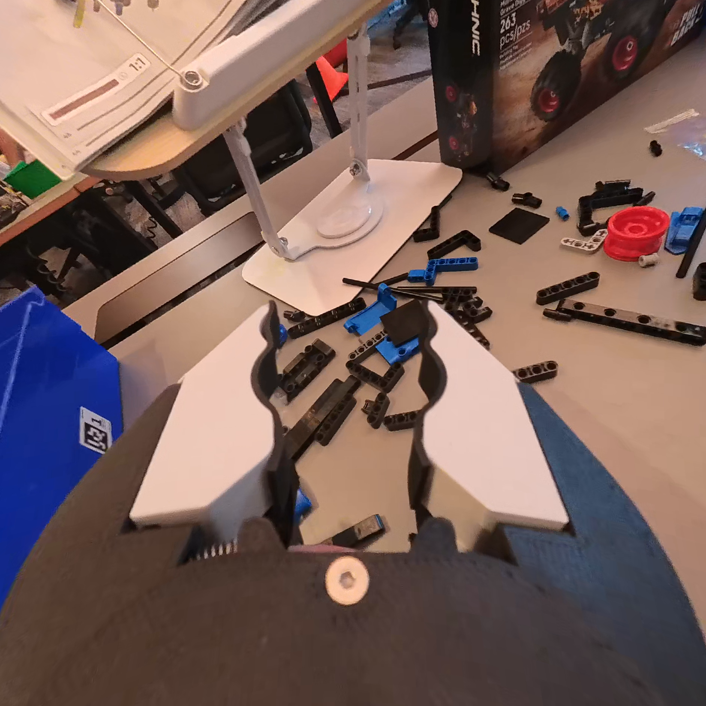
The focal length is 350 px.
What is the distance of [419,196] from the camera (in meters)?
0.348

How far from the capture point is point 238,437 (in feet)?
0.249

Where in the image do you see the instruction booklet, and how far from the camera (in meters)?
[72, 18], 0.177 meters

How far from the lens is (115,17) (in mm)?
179

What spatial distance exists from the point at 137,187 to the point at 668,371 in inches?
79.52

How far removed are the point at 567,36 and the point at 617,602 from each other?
376mm

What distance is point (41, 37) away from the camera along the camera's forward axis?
0.568 ft

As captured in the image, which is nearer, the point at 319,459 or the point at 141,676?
the point at 141,676

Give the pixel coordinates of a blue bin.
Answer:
[5,419]

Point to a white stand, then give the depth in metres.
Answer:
(353,241), 0.339 metres

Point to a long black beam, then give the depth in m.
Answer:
[633, 321], 0.197 m

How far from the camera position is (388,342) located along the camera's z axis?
251 mm

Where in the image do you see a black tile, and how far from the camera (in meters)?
(404,323), 0.252 meters

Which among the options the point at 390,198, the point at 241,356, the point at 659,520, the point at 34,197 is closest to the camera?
the point at 241,356

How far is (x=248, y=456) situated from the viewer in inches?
2.84

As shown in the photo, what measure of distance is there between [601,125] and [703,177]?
11.3cm

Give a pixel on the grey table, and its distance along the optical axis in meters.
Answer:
[606, 441], 0.177 meters

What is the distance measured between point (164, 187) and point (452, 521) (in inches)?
139.75

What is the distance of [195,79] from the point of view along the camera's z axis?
7.17 inches

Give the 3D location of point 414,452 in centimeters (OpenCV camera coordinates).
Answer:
(1.5, 2.4, 8.6)

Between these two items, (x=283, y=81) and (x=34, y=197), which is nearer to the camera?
(x=283, y=81)

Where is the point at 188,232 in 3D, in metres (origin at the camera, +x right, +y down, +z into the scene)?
(-0.249, -0.183, 0.512)

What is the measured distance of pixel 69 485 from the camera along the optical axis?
21.7 centimetres
